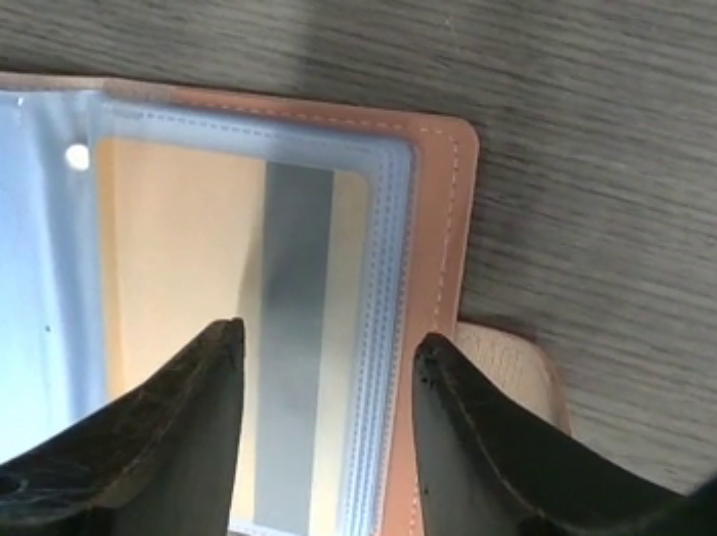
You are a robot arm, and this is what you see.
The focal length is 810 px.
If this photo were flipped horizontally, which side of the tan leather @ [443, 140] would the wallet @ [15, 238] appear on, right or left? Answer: Right
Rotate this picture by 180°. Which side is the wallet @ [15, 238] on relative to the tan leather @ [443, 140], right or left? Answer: Right
